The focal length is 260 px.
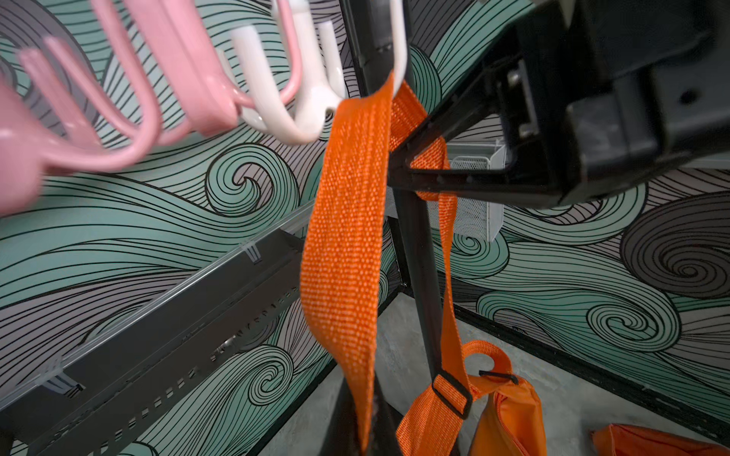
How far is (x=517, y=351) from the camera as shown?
57.7 centimetres

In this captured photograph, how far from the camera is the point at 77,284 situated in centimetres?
34.8

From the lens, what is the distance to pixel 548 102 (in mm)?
93

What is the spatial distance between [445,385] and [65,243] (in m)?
0.486

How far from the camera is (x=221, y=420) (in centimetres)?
53.3

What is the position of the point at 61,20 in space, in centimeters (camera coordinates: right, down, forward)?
(-35.4, -23.7, 30.3)

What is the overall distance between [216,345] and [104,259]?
0.206 m

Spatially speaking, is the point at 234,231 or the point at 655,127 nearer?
the point at 655,127

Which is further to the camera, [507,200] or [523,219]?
[523,219]

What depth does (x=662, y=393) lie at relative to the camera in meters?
0.488

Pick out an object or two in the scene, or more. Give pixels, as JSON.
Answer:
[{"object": "white hook", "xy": [312, 118]}, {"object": "strap", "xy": [348, 205]}]

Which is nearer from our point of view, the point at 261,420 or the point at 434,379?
the point at 434,379

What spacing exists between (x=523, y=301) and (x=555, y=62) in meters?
0.642

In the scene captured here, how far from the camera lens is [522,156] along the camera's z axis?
3.98 inches

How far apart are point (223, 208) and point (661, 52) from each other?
1.658 ft

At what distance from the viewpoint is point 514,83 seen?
0.101 m

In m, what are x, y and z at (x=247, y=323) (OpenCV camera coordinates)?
(-0.159, 0.121, 0.363)

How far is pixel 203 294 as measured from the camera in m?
0.425
